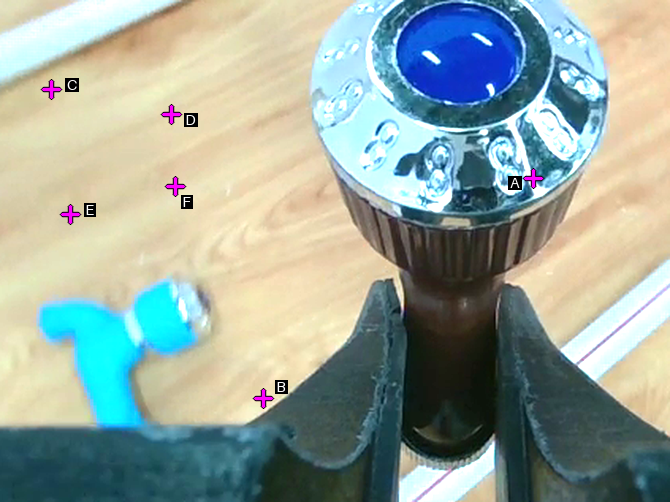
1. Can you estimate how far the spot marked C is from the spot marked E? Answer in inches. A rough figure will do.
approximately 4 in
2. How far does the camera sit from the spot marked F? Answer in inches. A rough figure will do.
approximately 18 in
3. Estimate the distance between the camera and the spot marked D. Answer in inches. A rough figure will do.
approximately 19 in
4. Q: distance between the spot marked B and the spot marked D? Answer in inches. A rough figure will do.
approximately 8 in
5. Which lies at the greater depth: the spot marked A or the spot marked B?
the spot marked B
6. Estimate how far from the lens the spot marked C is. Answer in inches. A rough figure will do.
approximately 19 in
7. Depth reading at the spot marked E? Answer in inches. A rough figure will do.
approximately 18 in
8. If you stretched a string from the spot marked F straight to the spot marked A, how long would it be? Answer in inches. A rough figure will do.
approximately 15 in
